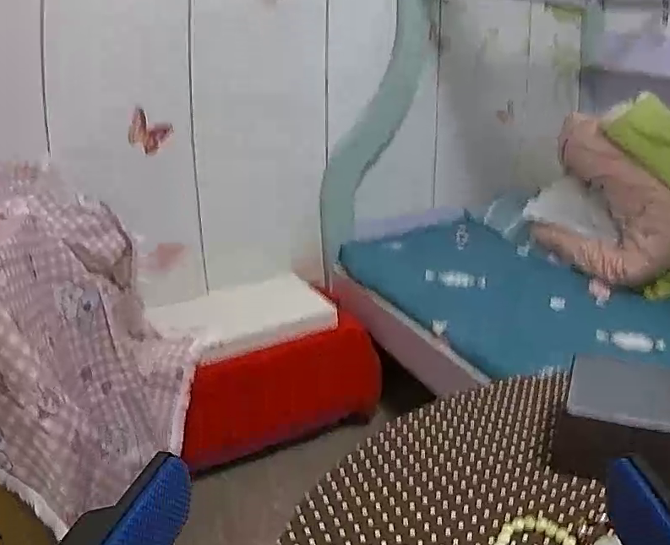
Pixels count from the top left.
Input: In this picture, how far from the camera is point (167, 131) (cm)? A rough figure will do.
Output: 132cm.
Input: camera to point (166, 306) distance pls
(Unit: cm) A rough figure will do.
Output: 146cm.
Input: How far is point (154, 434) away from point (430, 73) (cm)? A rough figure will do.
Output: 134cm.
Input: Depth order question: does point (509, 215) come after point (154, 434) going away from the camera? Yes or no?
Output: Yes.
